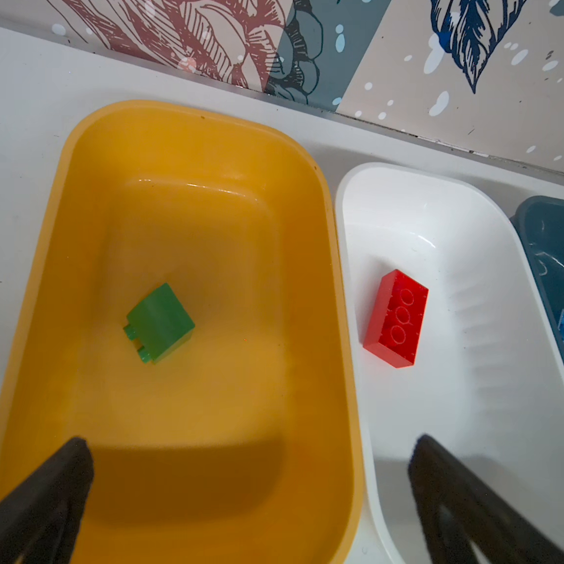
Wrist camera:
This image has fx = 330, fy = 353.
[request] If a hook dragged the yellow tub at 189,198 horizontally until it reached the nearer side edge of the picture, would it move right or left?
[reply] left
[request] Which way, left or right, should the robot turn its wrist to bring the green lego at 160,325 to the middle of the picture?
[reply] left
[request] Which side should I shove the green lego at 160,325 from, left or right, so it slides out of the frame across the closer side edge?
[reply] right
